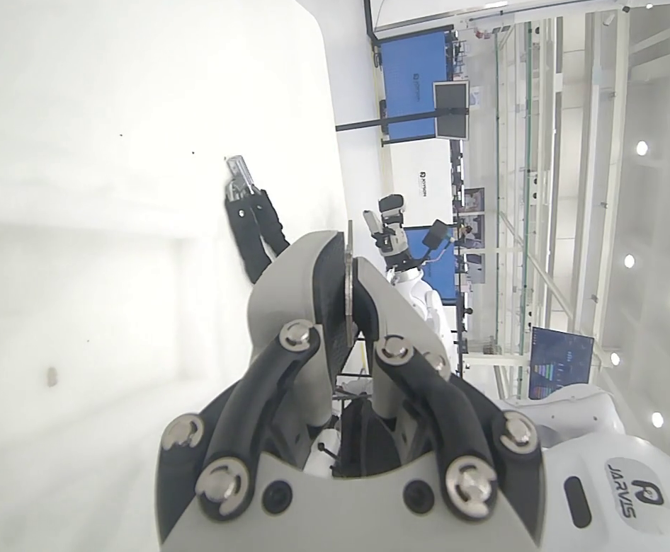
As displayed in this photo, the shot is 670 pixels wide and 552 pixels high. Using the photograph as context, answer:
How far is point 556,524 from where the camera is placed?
396 millimetres

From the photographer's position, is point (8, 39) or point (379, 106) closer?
point (8, 39)

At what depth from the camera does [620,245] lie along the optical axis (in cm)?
406.0

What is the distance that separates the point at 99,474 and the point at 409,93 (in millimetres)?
4264

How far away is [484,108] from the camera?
4438 millimetres

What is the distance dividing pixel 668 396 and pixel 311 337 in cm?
537.7

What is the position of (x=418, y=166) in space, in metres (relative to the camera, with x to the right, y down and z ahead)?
(1.050, -1.376, 4.158)

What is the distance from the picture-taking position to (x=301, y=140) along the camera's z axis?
586 mm

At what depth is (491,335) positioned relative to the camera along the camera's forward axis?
17.729ft

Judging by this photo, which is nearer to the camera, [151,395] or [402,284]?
[151,395]

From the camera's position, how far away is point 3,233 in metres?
0.19

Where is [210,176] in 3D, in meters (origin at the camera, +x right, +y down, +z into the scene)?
(-0.136, -0.108, 0.364)

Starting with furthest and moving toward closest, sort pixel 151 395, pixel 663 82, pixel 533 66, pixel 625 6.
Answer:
pixel 533 66 → pixel 663 82 → pixel 625 6 → pixel 151 395

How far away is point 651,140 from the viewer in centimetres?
347.9

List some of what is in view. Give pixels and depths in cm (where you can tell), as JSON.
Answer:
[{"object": "lock", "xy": [248, 223], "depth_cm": 39.3}, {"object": "key", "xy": [349, 256]}]

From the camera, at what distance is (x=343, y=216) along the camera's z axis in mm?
782

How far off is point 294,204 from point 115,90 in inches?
12.65

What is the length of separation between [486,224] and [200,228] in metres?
5.30
